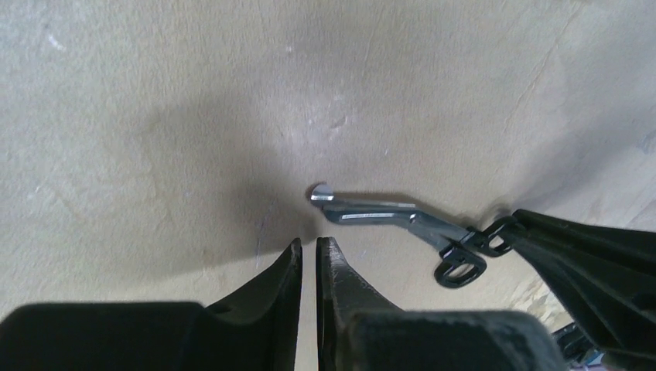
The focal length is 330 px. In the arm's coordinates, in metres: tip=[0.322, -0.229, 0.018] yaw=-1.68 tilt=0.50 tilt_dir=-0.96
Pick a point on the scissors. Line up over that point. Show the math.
Scissors: at (379, 214)
Where the gripper would land: (310, 236)
Offset right in the picture ≈ 0.035 m
Offset up in the picture ≈ 0.006 m
Picture right, in the arm's axes = (cos(yaw), sin(yaw)) = (cos(-1.68), sin(-1.68)) = (-0.109, -0.994)
Picture up, in the arm's axes = (-sin(yaw), cos(yaw)) = (0.994, -0.109)
Move = offset right * picture right + offset up * picture up = 0.035 * (-0.109, -0.994) + 0.006 * (0.994, -0.109) = (0.002, -0.035) m
New position = tip + move = (0.322, -0.229) + (0.002, -0.035) = (0.324, -0.264) m
Length of the move = sqrt(0.002^2 + (-0.035)^2) = 0.035 m
Lined up before the move (within 0.02 m)? 0.035 >= 0.02, so no
